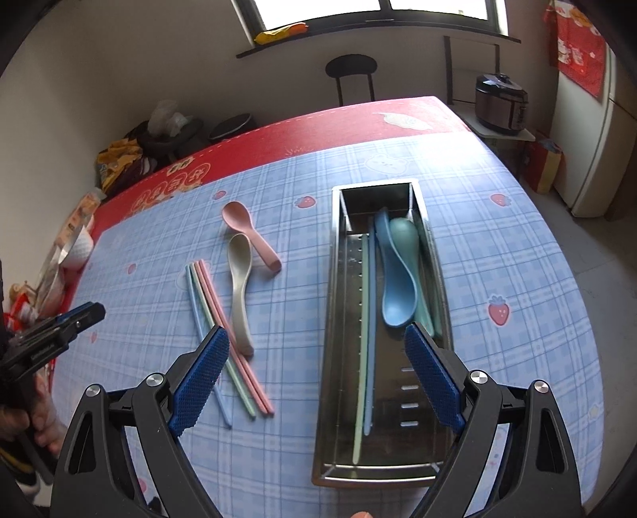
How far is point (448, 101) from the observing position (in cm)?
99.6

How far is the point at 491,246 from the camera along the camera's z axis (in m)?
0.220

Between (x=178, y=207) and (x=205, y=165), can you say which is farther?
(x=205, y=165)

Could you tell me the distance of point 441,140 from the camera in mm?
342

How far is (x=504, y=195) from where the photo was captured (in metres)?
0.248

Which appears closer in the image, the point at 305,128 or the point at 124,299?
the point at 124,299

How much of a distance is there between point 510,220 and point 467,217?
0.202 ft

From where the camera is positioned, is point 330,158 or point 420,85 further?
point 420,85

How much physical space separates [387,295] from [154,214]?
1.670 feet

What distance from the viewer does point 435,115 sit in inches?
15.57

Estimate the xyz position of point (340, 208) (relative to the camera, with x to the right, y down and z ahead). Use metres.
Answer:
(0.028, -0.060, 0.259)

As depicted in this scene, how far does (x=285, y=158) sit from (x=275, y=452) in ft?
1.439

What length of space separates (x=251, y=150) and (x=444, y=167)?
0.388 m

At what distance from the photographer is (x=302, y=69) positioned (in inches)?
36.45

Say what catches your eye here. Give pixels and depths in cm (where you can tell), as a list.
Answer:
- pink spoon (247, 227): 31.5 cm
- rice cooker (502, 104)
- green spoon (406, 235): 23.3 cm
- beige spoon (241, 287): 25.7 cm
- steel utensil tray (337, 319): 19.6 cm
- blue spoon (392, 279): 22.4 cm

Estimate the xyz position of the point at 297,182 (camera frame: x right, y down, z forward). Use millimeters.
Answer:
(-25, -126, 365)

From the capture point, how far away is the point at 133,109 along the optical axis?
3.118 feet

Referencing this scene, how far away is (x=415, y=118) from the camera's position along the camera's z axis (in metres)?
0.404
